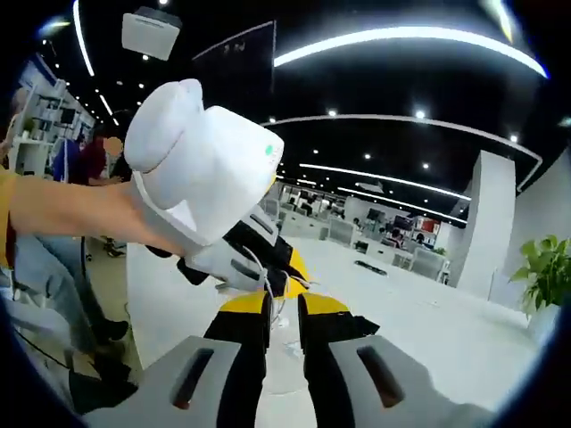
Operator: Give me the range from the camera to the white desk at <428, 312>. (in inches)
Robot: Maybe 13.2 inches.
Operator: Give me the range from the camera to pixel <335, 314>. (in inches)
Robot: Maybe 3.2 inches.
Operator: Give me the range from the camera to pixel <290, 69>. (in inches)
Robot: Maybe 90.8 inches.
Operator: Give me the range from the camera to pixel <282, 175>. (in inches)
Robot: Maybe 226.9 inches.
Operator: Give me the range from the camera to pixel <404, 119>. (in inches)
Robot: Maybe 85.8 inches.
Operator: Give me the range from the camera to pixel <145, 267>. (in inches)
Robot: Maybe 8.8 inches.
